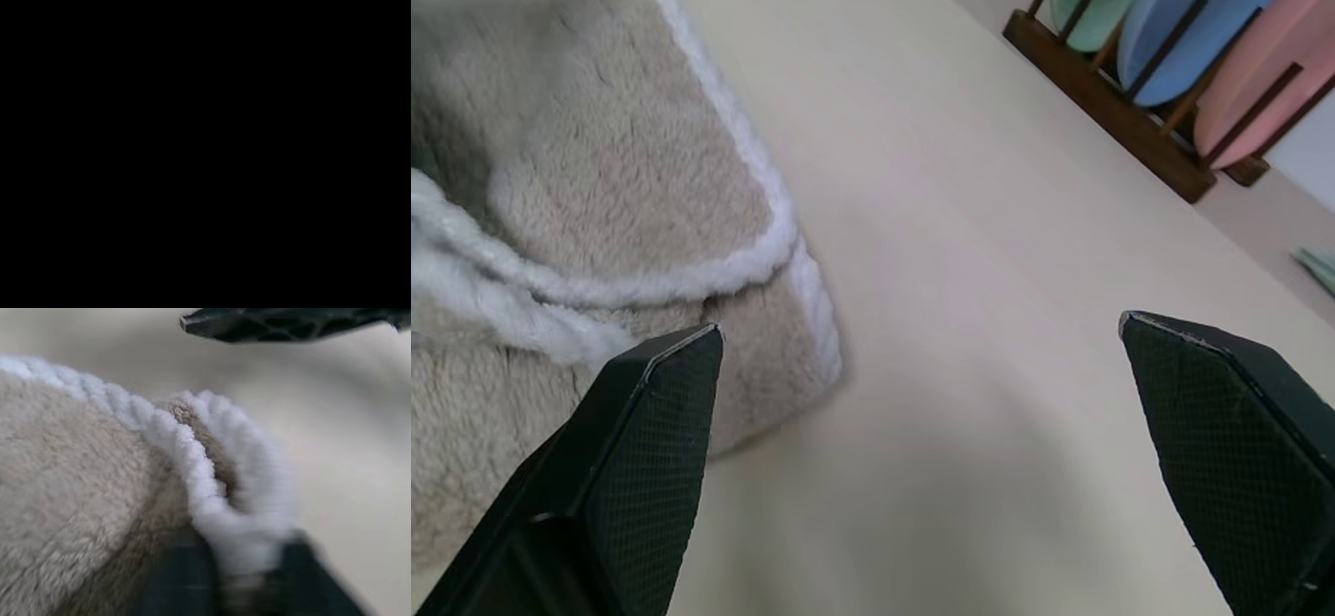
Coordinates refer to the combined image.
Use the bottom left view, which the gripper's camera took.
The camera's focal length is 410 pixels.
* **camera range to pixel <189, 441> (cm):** 10.2
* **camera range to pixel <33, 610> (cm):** 8.0
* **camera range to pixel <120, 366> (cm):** 19.7
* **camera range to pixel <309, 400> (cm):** 23.6
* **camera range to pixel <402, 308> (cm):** 13.5
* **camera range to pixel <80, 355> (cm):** 19.5
